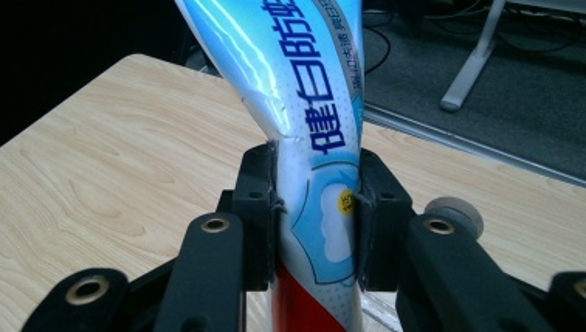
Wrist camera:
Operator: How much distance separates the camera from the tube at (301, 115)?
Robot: Around 8.5 centimetres
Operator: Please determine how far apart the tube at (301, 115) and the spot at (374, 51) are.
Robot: Around 156.9 centimetres
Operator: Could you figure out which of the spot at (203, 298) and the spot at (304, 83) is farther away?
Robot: The spot at (304, 83)
